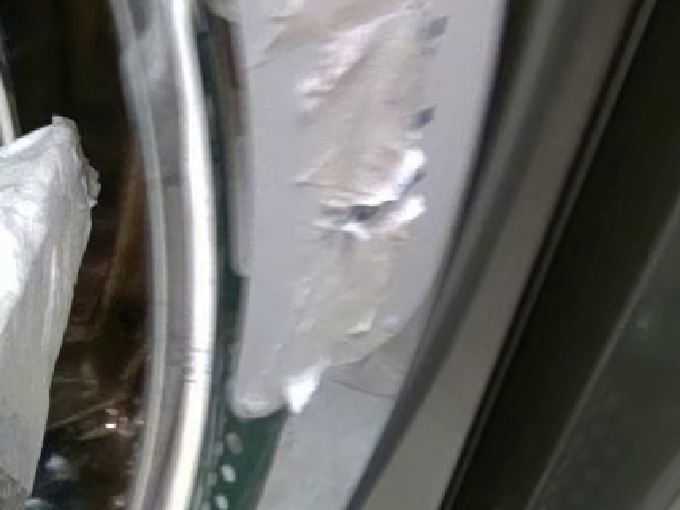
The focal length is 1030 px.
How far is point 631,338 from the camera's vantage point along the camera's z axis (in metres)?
0.31

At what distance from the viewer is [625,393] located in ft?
1.10

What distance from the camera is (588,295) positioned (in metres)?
0.30

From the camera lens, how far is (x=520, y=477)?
366 mm
